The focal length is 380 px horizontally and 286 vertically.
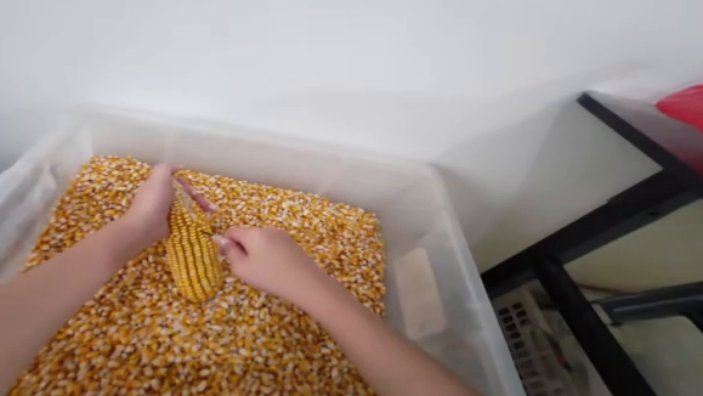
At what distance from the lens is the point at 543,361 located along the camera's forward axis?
0.940 m

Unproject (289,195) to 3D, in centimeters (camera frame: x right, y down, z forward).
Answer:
(-9.7, -0.6, 58.8)

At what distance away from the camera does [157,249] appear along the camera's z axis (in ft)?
1.577

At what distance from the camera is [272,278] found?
0.363 meters

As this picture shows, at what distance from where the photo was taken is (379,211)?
0.668 m

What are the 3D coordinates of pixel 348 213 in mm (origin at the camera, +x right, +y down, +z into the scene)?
(-12, 28, 632)

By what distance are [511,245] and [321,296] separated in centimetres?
58.7

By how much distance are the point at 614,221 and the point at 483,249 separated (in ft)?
1.254

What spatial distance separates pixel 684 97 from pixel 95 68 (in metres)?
0.901

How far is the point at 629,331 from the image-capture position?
1044 millimetres

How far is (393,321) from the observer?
22.98 inches

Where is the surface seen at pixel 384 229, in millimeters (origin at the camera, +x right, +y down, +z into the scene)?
(41, 57, 643)

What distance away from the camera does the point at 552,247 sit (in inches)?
23.16

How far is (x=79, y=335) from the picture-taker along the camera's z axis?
0.403m

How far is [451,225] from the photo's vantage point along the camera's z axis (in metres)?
0.507

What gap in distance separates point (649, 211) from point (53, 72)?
99.2cm

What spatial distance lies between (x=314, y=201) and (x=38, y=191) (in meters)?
0.370
